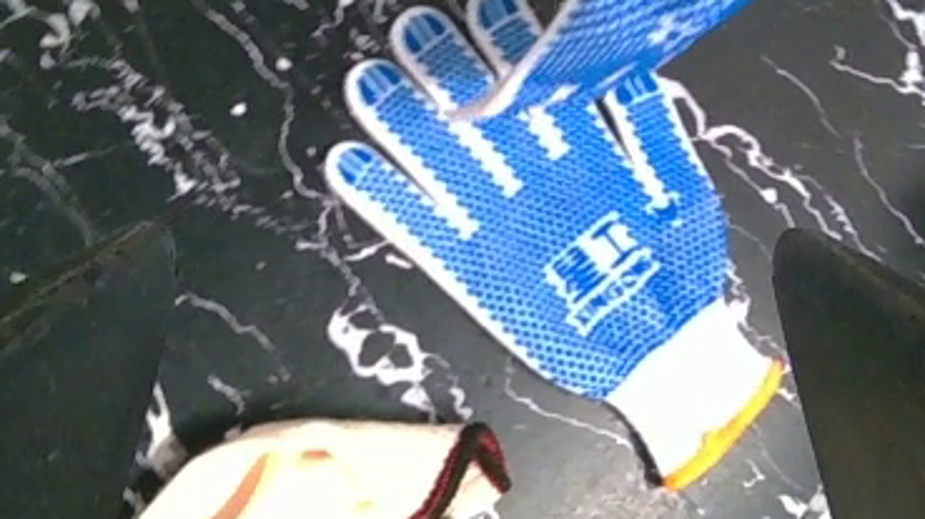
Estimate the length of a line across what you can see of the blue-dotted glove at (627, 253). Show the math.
Physical span ≈ 22.0 cm
Edges: (391, 42), (776, 386)
Apparent span = sqrt((776 - 391)^2 + (386 - 42)^2) = 516 px
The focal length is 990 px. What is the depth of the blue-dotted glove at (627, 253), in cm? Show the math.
Distance = focal length * physical span / apparent span = 990 * 22.0 / 516 = 42.2 cm
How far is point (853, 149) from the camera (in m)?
0.475
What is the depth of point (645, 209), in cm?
43.1
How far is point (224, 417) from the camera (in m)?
0.368
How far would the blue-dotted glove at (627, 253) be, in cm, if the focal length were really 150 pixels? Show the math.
Distance = focal length * physical span / apparent span = 150 * 22.0 / 516 = 6.4 cm
